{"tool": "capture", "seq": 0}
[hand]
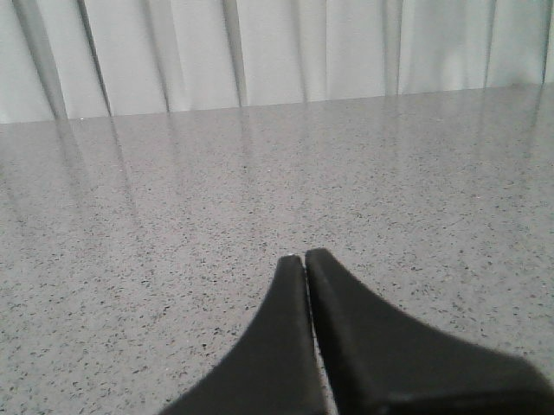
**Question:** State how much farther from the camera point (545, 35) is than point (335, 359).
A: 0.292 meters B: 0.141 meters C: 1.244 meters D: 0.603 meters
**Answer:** D

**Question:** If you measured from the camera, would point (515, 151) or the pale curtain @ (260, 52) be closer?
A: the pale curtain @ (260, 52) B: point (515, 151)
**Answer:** B

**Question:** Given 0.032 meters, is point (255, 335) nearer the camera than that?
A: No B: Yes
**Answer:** A

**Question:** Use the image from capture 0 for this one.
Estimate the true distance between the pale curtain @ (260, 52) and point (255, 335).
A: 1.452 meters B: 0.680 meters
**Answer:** B

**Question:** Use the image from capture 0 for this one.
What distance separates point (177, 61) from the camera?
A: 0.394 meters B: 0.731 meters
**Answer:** B

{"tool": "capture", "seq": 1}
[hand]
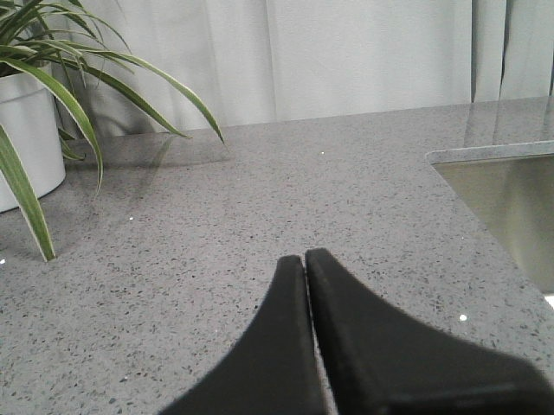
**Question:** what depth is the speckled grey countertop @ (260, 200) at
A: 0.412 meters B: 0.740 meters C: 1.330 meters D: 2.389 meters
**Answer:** A

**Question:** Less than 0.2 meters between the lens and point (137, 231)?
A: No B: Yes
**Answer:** A

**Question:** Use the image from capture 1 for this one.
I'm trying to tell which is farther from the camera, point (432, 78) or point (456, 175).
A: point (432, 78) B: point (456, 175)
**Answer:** A

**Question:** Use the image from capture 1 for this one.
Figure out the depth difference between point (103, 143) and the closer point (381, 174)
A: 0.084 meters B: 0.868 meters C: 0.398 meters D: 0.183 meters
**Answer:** D

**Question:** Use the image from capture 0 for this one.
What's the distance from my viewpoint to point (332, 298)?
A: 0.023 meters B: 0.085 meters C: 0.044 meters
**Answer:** B

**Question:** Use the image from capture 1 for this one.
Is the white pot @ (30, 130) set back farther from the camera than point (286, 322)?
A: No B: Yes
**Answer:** B

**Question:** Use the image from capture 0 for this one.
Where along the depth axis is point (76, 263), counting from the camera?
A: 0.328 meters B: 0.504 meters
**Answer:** A

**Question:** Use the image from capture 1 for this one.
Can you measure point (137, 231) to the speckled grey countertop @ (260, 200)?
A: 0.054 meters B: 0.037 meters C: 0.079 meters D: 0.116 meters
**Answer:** D

